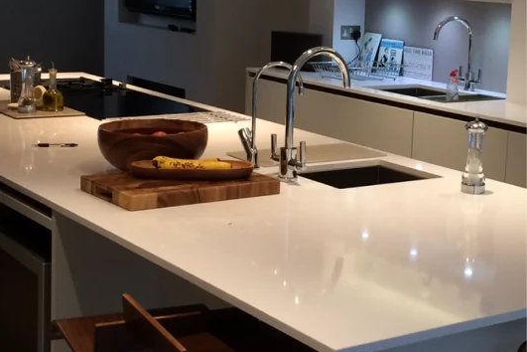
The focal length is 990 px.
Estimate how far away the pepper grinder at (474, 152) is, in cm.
287.5
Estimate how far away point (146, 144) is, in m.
2.88
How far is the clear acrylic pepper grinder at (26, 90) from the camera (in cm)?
407.8
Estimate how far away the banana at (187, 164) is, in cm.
278.0
